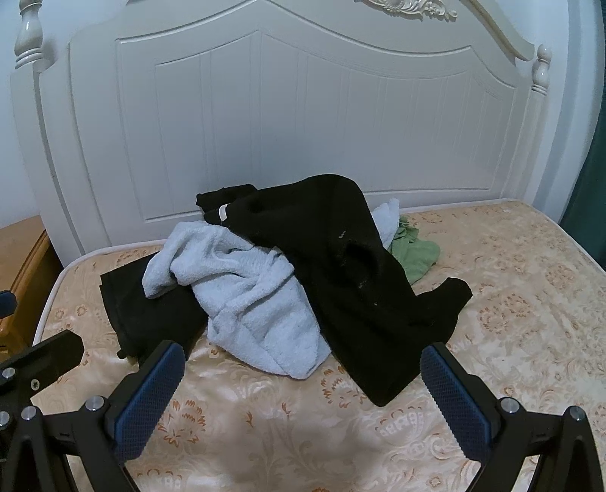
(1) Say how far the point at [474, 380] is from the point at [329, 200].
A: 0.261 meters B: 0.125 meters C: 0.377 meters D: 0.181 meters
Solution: C
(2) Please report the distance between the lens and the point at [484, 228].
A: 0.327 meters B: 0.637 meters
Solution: B
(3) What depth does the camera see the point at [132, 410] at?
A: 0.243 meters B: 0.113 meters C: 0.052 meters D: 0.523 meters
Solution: C
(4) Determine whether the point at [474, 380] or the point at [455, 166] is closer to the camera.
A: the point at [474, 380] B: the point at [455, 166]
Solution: A
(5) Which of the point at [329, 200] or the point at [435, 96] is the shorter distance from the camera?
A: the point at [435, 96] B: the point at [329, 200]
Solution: B
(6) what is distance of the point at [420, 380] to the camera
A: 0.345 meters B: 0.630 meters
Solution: A
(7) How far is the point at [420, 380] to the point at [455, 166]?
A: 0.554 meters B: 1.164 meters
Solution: A
